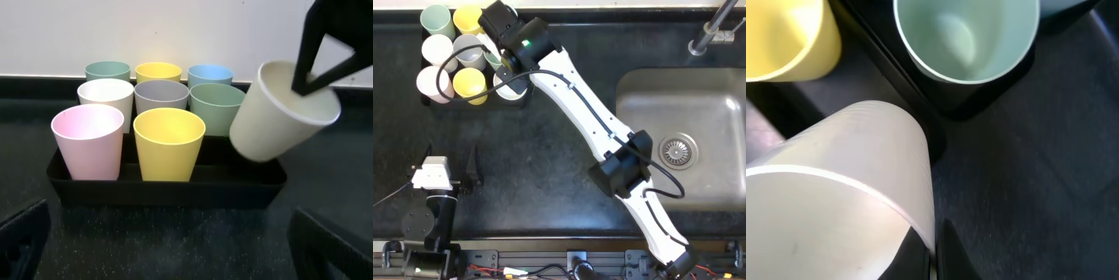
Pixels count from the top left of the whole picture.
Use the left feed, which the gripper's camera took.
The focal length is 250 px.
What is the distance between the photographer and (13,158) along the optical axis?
1.036 ft

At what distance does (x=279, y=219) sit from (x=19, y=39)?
480 millimetres

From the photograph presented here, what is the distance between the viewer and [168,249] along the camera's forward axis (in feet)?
0.78

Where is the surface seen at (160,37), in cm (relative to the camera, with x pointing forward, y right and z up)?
(43.1, -4.6, 17.6)

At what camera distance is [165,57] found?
17.66 inches

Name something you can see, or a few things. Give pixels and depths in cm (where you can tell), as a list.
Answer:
- black tray [169,190]: 26.4 cm
- pink cup [88,140]: 23.2 cm
- white cup [284,111]: 20.6 cm
- yellow cup [169,143]

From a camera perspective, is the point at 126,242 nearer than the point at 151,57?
Yes

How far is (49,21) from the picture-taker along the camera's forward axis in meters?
0.39

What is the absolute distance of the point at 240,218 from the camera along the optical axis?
0.921 feet

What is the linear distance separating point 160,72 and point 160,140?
16.9cm

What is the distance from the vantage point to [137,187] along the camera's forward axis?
0.26 metres

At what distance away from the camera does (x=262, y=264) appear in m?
0.24

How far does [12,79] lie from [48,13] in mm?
135

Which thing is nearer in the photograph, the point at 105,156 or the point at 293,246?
the point at 293,246

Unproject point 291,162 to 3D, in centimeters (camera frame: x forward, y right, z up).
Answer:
(37.8, 14.8, -3.3)

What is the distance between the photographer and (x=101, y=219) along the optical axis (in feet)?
0.84

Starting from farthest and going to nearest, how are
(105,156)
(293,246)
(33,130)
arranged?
1. (33,130)
2. (105,156)
3. (293,246)

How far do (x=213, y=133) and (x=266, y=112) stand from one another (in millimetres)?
133
